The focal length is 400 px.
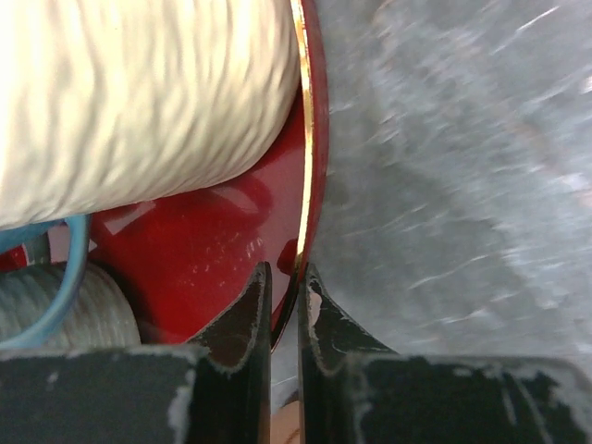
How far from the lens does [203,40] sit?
0.098m

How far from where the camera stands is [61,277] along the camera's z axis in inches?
7.16

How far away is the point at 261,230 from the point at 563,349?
0.103 metres

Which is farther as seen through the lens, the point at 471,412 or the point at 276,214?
the point at 276,214

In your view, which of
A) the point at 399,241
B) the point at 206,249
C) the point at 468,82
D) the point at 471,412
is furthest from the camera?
the point at 206,249

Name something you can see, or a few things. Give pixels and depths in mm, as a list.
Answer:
- cream-yellow cup (124, 92): 88 mm

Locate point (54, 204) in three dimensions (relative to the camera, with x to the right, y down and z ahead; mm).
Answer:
(-57, -4, 93)

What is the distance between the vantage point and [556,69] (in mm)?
95

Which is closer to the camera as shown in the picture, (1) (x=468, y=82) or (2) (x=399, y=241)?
(1) (x=468, y=82)

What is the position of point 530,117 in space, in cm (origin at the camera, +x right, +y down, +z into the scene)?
(5.9, -2.6, 10.1)

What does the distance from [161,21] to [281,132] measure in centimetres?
5.5

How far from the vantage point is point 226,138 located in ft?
0.381

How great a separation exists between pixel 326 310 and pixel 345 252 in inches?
1.76

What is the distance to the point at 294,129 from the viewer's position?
0.133 m

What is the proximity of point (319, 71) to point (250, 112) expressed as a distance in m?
0.024

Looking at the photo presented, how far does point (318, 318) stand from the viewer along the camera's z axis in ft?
0.303

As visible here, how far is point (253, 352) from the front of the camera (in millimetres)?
72

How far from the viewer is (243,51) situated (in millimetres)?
107
